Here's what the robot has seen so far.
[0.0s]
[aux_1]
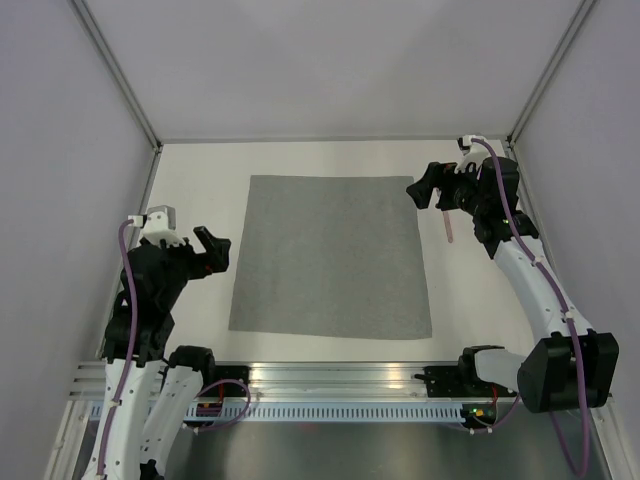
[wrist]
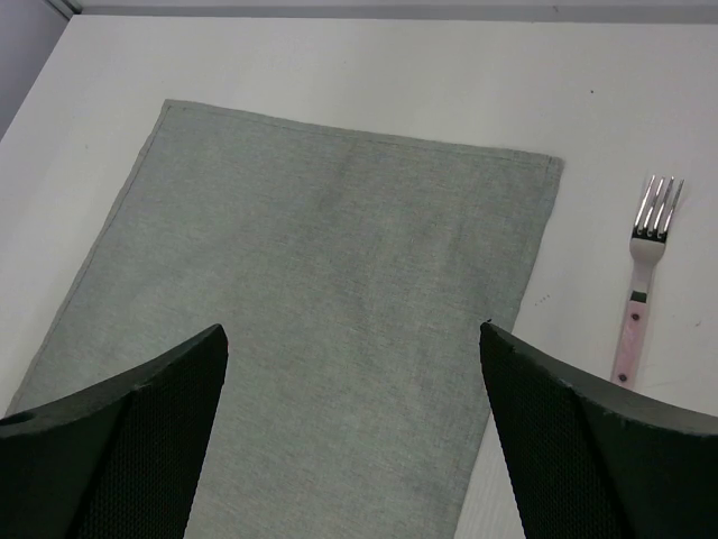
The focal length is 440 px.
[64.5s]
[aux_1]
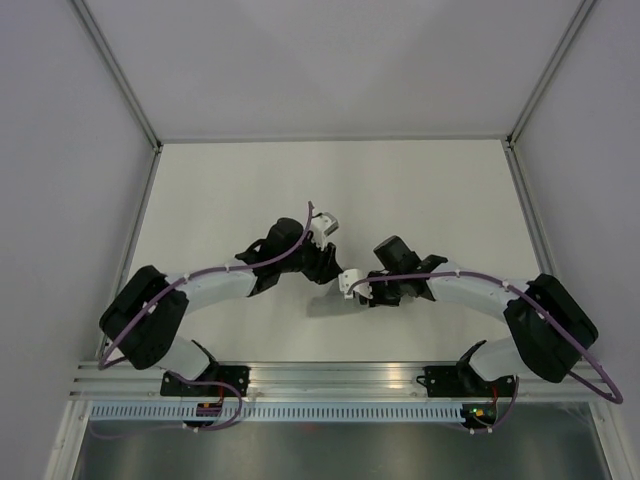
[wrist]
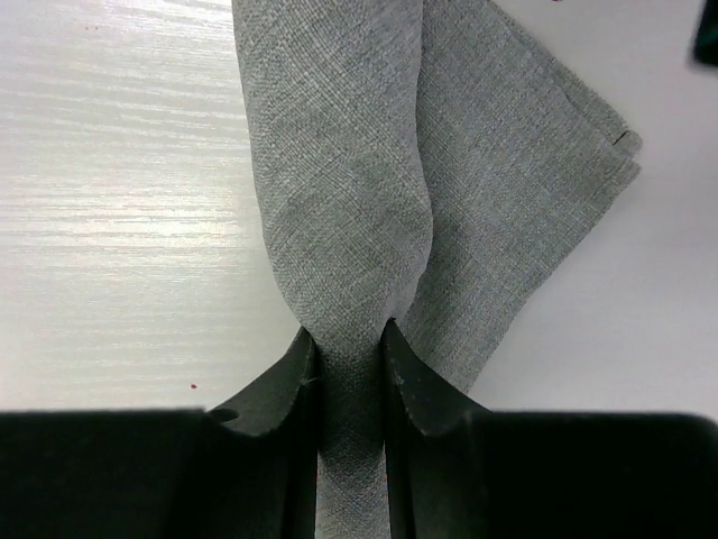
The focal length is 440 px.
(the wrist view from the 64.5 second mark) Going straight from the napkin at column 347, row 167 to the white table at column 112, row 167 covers 7.3 cm.
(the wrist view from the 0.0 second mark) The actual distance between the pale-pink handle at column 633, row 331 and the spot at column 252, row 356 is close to 32.1 cm.
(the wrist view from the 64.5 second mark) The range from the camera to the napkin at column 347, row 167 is 11.9 cm.
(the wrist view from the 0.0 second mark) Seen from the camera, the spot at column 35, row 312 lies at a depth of 53.7 cm.
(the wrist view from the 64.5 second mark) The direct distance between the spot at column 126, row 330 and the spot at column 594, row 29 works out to 18.3 cm.
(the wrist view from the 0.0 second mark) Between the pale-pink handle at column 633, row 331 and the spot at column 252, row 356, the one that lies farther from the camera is the spot at column 252, row 356.
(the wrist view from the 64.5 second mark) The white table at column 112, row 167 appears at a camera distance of 13.3 cm.
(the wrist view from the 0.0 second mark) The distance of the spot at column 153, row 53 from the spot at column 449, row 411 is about 63.5 cm.
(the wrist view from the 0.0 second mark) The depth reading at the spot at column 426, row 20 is 48.5 cm.
